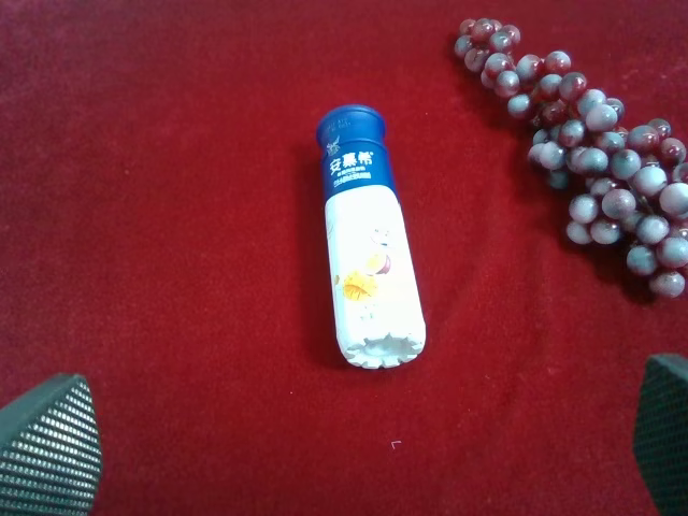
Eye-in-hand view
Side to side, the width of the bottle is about 46 mm.
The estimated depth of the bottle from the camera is 352 mm.
